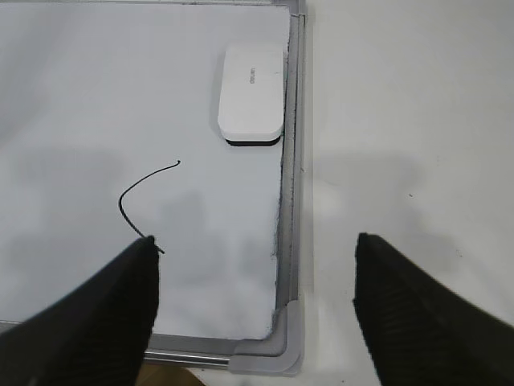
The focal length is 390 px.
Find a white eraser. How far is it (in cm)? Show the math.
Position in the image: (250, 114)
Edges: (221, 92), (283, 92)
Span in the image = 283 − 221 = 62 px
Actual span ≈ 5.9 cm
Depth = focal length × actual span / span in the image = 390 × 5.9 / 62 = 37.1 cm
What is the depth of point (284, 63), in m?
0.429
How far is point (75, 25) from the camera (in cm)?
49.4
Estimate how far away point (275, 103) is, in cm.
36.3
